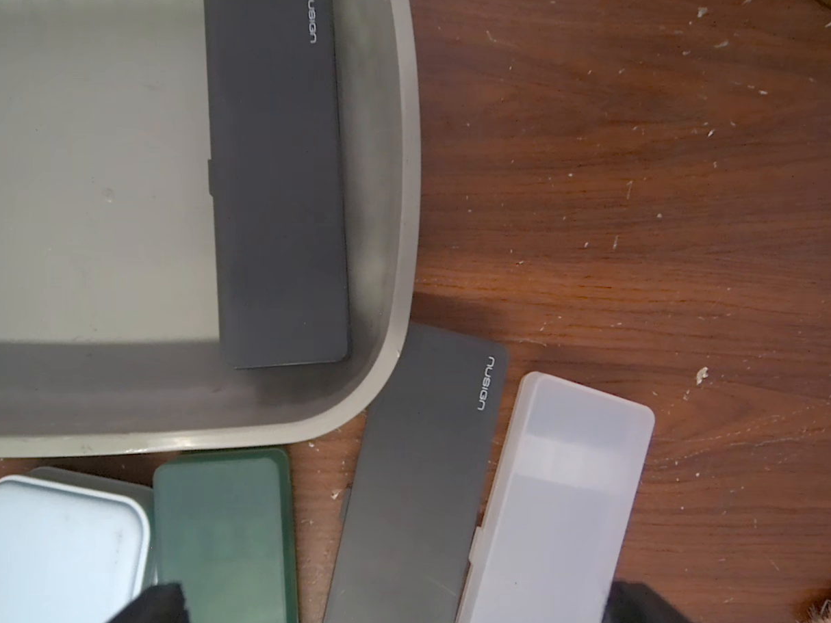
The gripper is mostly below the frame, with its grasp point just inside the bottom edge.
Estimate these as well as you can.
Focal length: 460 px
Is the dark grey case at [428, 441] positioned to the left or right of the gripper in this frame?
Right, no doubt.
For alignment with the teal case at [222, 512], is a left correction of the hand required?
Yes
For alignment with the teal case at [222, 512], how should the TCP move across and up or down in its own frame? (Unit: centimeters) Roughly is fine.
To line the gripper up with the teal case at [222, 512] in its own frame, it should move 8 cm to the left and 9 cm down.
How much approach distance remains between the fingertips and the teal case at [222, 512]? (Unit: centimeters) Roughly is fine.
About 12 cm, forward only.
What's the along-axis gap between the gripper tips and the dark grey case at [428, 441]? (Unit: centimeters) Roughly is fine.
The dark grey case at [428, 441] is 14 cm ahead.
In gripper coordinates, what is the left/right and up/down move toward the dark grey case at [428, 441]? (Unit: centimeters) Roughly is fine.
To line the gripper up with the dark grey case at [428, 441] in its own frame, it should move 3 cm to the right and 6 cm down.
